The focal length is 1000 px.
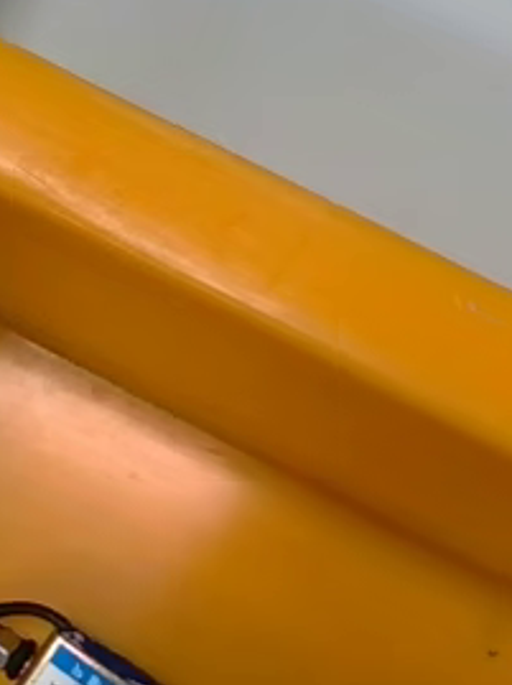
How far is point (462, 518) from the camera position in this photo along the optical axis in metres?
0.132

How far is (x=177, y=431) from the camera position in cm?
16.3

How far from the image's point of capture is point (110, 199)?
0.332 ft

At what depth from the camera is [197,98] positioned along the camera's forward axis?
0.179 meters

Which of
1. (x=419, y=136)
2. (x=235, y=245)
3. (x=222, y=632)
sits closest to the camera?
(x=235, y=245)

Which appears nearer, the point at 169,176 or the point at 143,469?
the point at 169,176

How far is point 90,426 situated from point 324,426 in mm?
53

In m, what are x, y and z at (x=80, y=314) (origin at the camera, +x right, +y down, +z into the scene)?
(-0.023, -0.004, 0.132)

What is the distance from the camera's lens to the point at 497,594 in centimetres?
15.7

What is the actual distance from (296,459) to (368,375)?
0.173 ft

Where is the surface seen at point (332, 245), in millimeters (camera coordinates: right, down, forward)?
(8, -10, 101)

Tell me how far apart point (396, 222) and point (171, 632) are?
77 mm

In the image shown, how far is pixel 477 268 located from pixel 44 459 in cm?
7.9

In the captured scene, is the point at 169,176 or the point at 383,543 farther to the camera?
the point at 383,543

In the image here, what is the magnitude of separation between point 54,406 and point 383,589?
2.35 inches

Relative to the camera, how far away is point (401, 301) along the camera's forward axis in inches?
3.92

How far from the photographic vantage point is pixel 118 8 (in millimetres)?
183

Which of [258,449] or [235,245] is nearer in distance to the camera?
[235,245]

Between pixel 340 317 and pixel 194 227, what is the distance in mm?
17

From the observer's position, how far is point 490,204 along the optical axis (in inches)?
6.91

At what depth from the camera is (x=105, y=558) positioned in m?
0.158

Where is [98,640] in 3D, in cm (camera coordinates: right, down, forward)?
(-2.4, 4.5, 15.5)

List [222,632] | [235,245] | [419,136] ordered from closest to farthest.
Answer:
[235,245]
[222,632]
[419,136]
